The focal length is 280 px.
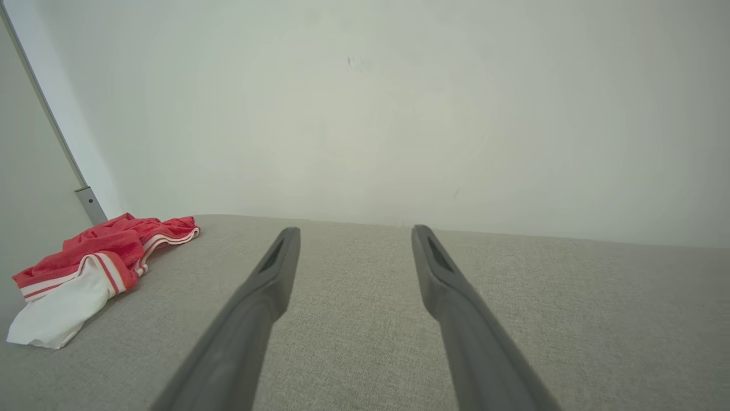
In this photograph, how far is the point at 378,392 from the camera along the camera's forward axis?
0.601ft

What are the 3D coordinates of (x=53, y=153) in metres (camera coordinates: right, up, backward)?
(-0.961, 0.226, -0.813)

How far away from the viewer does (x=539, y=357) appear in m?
0.190

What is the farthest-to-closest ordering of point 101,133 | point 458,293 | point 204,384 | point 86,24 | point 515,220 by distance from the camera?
point 101,133 > point 86,24 > point 515,220 > point 458,293 > point 204,384

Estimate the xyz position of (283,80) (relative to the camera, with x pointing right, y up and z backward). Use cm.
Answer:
(-16.4, 29.5, -55.8)

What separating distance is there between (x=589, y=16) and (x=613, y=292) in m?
0.366

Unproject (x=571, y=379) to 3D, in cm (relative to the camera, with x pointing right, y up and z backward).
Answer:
(13.3, -9.9, -17.4)

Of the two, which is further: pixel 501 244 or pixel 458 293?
pixel 501 244

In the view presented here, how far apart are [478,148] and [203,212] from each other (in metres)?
0.774

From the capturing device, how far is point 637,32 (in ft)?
1.113

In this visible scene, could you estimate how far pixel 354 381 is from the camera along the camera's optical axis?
0.192 m

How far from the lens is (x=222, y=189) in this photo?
29.80 inches

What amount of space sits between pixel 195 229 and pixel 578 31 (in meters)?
0.639

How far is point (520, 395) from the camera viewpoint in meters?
0.053

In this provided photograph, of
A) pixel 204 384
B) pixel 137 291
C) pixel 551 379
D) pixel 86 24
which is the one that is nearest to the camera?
pixel 204 384

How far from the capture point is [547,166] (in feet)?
1.456

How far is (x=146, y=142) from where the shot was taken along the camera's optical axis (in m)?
0.805

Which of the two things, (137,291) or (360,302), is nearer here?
(360,302)

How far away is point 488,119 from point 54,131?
47.96 inches

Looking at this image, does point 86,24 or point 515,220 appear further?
point 86,24

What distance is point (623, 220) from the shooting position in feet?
1.408

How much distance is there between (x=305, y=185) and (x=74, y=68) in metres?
0.857

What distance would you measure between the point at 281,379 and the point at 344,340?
0.053 m
